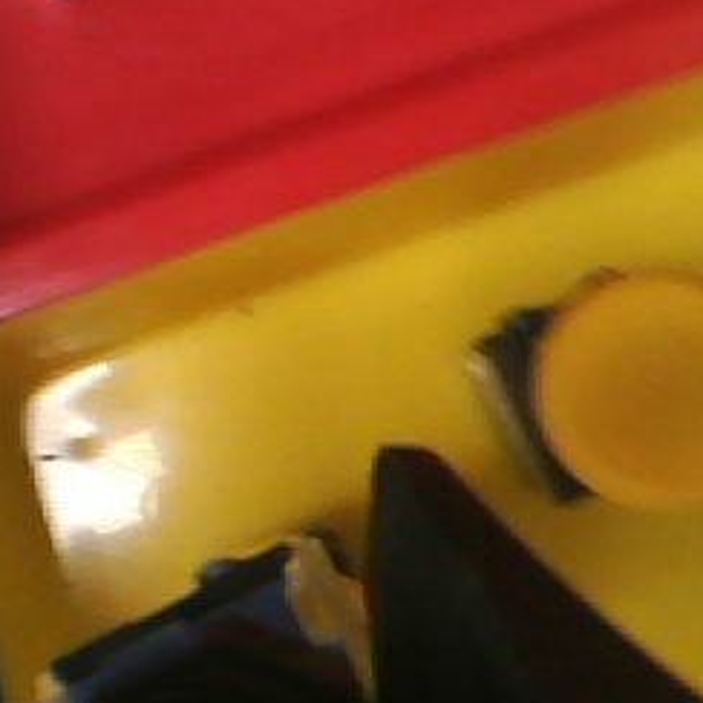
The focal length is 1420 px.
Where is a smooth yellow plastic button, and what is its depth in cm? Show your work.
Position in the image: (658, 373)
Edge pixels: (659, 272), (659, 505)
Apparent size = 505 − 272 = 233 px
Real size ≈ 3.7 cm
Distance = focal length × real size / apparent size = 1420 × 3.7 / 233 = 22.5 cm
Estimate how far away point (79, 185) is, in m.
0.311
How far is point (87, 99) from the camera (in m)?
0.315
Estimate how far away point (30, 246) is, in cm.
27.9
